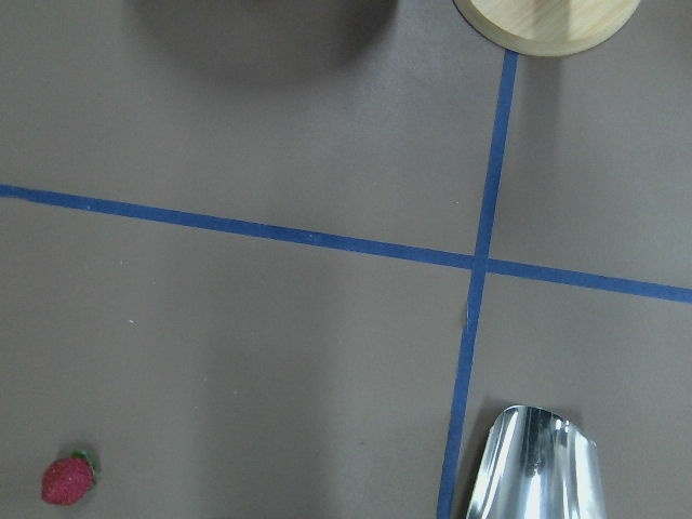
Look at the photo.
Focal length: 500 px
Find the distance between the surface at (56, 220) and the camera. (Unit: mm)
It's about 363 mm away.
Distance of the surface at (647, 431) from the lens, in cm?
About 34.9 cm from the camera.
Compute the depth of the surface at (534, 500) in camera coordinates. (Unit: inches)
I'd estimate 12.9 in.
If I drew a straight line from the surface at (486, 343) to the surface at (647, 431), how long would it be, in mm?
I'd say 128 mm.
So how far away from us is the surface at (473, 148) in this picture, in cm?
Looks like 36.1 cm.
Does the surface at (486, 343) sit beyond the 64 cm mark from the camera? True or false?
False.
